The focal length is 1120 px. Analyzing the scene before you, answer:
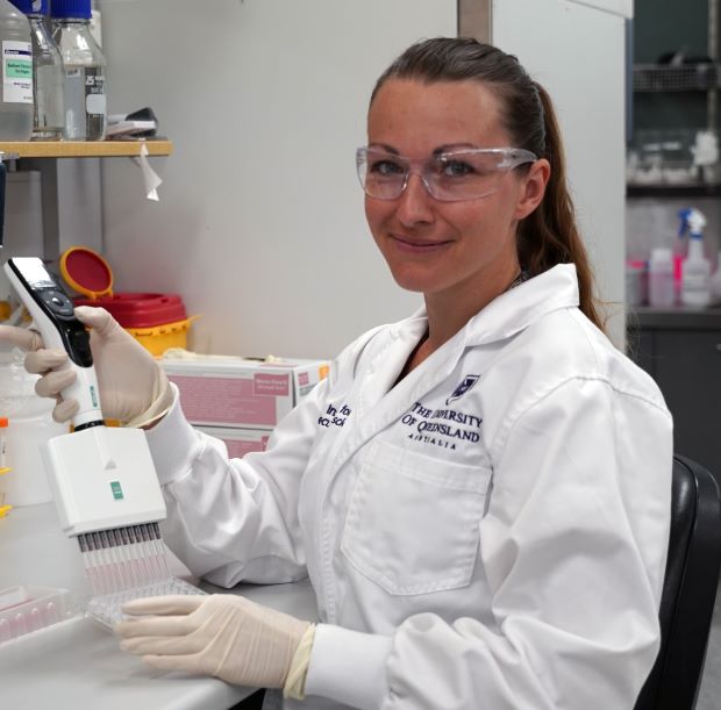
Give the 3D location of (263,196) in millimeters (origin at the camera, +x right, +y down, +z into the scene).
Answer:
(-178, -291, 2059)

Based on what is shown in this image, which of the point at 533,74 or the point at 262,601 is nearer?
the point at 262,601

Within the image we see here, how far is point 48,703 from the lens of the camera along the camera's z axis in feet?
3.57

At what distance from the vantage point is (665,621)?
1284 millimetres

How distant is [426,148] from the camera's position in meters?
1.25

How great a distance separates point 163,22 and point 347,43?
15.0 inches

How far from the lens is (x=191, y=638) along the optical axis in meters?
1.15

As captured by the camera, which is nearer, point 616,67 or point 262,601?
point 262,601

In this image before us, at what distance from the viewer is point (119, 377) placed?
56.4 inches

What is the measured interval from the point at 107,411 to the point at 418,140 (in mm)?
527

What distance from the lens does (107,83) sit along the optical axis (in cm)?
216

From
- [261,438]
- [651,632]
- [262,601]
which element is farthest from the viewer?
[261,438]

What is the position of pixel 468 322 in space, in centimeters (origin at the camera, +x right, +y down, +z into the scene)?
(13, -4, 134)

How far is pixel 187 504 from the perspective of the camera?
4.61ft

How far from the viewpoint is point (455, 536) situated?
1.19 metres

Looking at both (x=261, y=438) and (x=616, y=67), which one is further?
(x=616, y=67)

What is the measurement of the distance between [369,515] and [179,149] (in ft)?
3.61

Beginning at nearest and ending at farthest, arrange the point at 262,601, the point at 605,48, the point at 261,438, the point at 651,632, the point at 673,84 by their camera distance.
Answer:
the point at 651,632, the point at 262,601, the point at 261,438, the point at 605,48, the point at 673,84

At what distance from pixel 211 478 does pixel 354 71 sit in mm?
851

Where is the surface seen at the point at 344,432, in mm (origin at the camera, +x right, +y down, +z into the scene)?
(-19, 94, 1348)

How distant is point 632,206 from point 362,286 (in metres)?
2.43

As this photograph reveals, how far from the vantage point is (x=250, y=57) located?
2.02 metres

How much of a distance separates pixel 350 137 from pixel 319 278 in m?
0.26
